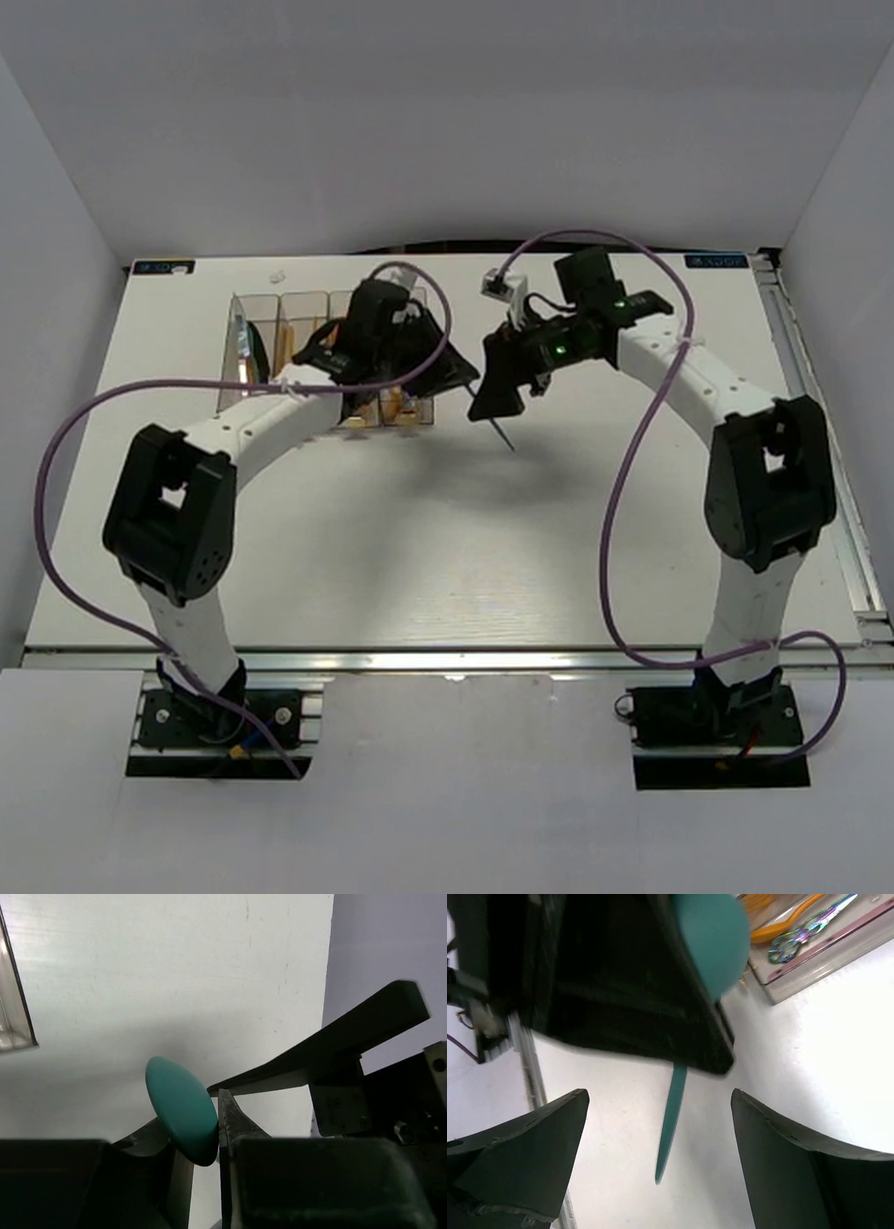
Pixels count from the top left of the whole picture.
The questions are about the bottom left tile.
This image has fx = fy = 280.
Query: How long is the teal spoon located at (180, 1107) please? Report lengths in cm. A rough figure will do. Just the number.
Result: 4
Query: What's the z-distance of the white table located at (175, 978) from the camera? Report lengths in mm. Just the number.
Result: 298
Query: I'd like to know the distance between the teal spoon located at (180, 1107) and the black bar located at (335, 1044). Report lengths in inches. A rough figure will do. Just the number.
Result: 4
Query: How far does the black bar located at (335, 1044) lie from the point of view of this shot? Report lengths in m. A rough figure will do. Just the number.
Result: 0.14
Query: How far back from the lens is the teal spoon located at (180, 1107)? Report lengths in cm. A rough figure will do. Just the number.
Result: 9
